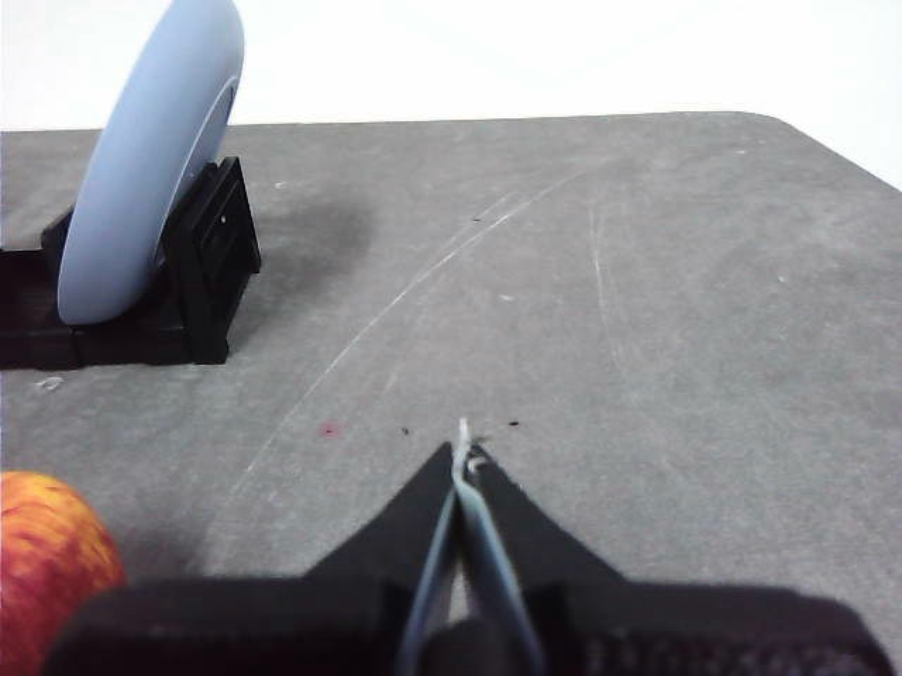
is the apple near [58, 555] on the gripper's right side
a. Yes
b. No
b
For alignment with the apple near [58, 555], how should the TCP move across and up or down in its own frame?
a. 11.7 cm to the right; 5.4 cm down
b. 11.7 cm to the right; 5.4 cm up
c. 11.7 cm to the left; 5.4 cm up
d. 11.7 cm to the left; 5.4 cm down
d
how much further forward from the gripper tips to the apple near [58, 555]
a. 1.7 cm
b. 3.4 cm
b
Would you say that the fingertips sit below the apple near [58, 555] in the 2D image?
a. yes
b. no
b
